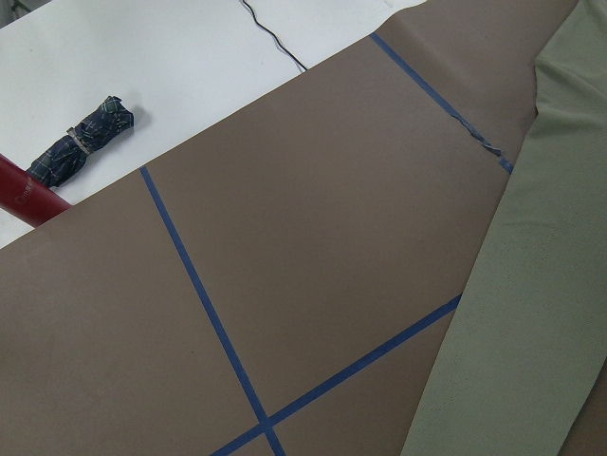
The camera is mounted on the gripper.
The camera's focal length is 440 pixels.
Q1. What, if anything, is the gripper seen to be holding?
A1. No gripper is clearly visible

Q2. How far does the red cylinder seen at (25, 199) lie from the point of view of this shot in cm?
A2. 65.6 cm

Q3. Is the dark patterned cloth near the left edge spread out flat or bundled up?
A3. Bundled up

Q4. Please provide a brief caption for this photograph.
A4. Brown surface with blue lines and green fabric

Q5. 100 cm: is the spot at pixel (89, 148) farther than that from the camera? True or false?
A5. False

